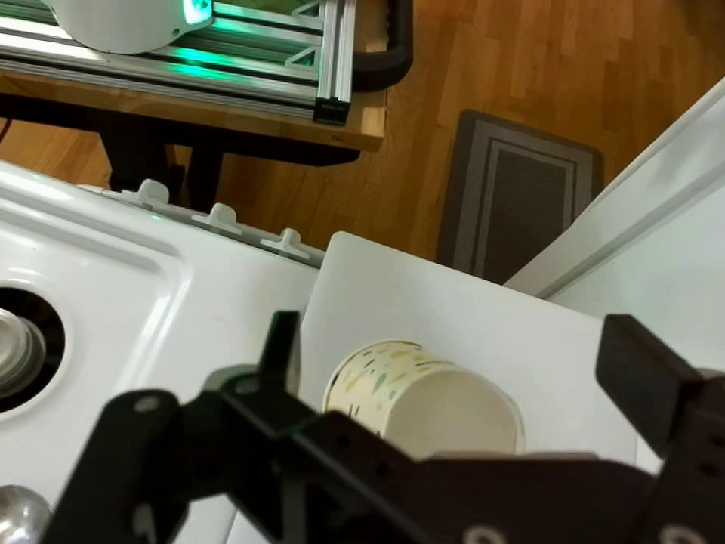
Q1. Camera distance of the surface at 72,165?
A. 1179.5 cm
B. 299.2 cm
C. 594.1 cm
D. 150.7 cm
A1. D

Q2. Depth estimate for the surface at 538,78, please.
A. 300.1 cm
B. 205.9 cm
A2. B

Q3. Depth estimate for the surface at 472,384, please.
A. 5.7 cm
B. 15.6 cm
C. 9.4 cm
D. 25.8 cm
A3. D

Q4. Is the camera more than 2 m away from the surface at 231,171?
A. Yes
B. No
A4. B

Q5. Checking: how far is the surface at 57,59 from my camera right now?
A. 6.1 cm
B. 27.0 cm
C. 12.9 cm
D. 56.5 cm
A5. D

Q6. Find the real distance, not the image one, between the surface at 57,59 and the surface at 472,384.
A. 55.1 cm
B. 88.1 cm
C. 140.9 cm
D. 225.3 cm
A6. A

